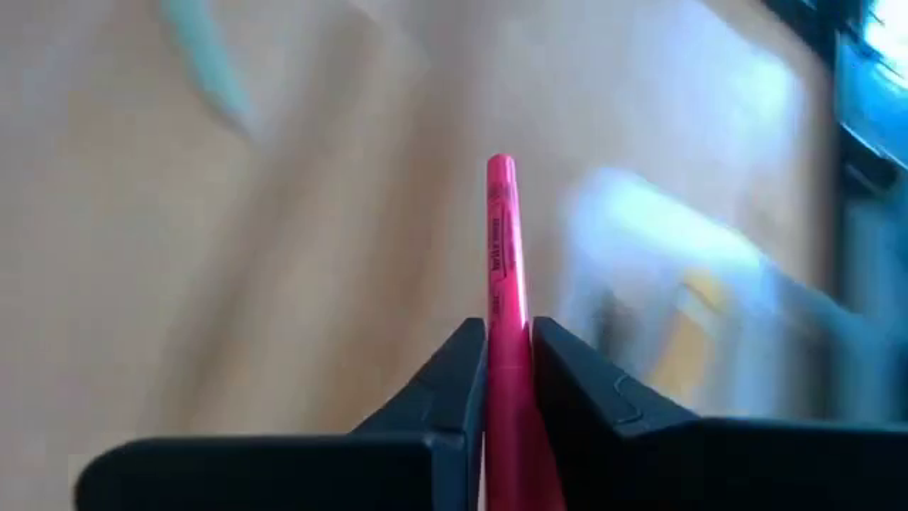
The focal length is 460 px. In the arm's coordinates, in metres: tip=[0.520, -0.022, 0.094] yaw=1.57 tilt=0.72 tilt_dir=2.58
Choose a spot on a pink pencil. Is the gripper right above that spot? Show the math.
Pink pencil: at (501, 284)
Where the gripper would land: (384, 348)
Error right in the picture ≈ -0.004 m
Error up in the picture ≈ 0.011 m
Picture right, in the arm's axes = (cos(yaw), sin(yaw)) = (cos(1.57), sin(1.57)) = (0.001, 1.000)
Picture up, in the arm's axes = (-sin(yaw), cos(yaw)) = (-1.000, 0.001)
Move = error right × picture right + error up × picture up = -0.004 × (0.001, 1.000) + 0.011 × (-1.000, 0.001) = (-0.011, -0.004) m
Goal = tip + move = (0.520, -0.022) + (-0.011, -0.004) = (0.509, -0.026) m
Distance to move = √((-0.011)² + (-0.004)²) = 0.012 m
Lined up (within 0.02 m)? 0.012 < 0.02, so yes
